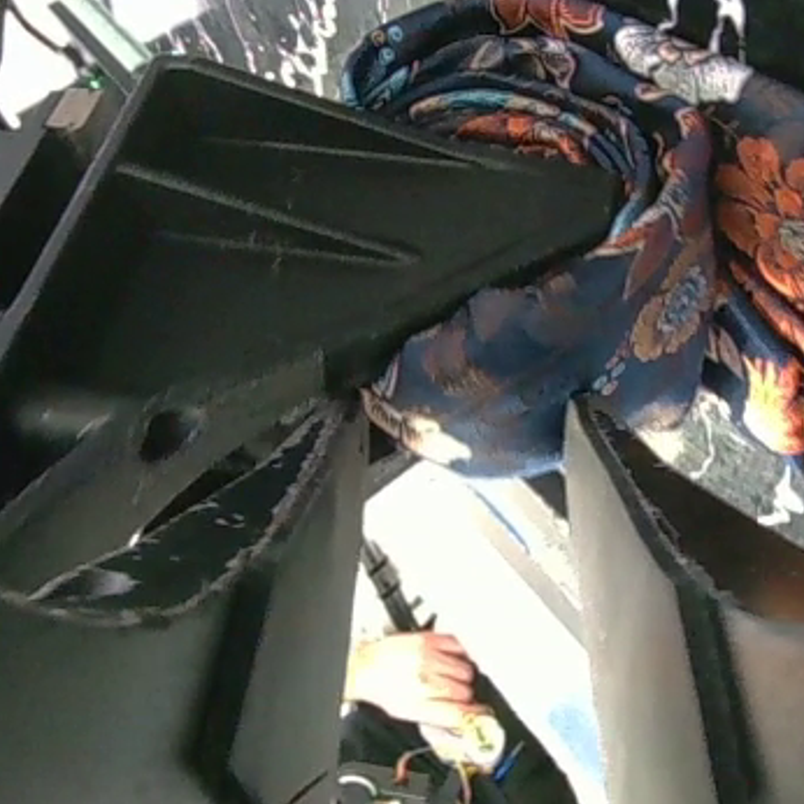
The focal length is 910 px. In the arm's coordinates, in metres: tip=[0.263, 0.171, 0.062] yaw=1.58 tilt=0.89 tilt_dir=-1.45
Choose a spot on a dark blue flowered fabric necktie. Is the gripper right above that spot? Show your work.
Dark blue flowered fabric necktie: at (774, 231)
Where the gripper would land: (705, 236)
Offset right in the picture ≈ 0.016 m
Offset up in the picture ≈ 0.024 m
Picture right, in the arm's axes = (cos(yaw), sin(yaw)) = (cos(1.58), sin(1.58)) = (-0.009, 1.000)
Picture up, in the arm's axes = (-sin(yaw), cos(yaw)) = (-1.000, -0.009)
Move = offset right * picture right + offset up * picture up = 0.016 * (-0.009, 1.000) + 0.024 * (-1.000, -0.009) = (-0.024, 0.016) m
Goal = tip + move = (0.263, 0.171) + (-0.024, 0.016) = (0.239, 0.187) m
Length of the move = sqrt((-0.024)^2 + 0.016^2) = 0.029 m
Lined up (within 0.02 m)? 0.029 >= 0.02, so no
